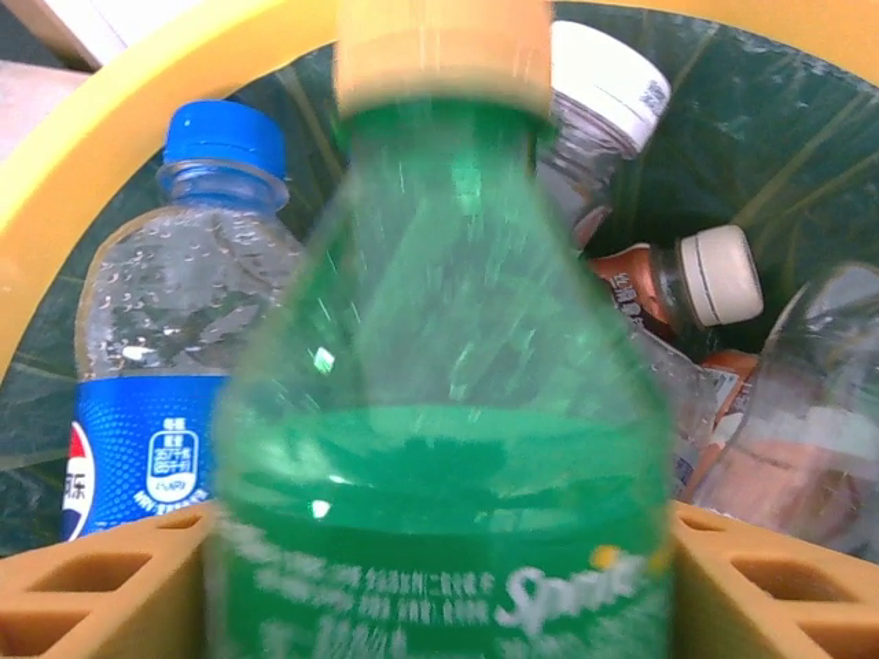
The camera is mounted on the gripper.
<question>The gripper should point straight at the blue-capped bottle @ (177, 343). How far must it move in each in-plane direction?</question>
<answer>left 5.5 cm / up 1.9 cm</answer>
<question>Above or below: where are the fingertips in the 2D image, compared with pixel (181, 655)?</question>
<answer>above</answer>
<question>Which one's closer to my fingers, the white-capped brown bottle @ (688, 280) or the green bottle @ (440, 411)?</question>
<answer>the green bottle</answer>
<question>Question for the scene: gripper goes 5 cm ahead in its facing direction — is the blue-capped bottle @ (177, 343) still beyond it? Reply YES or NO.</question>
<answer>NO</answer>
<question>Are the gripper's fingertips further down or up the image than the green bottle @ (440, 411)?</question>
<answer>down</answer>
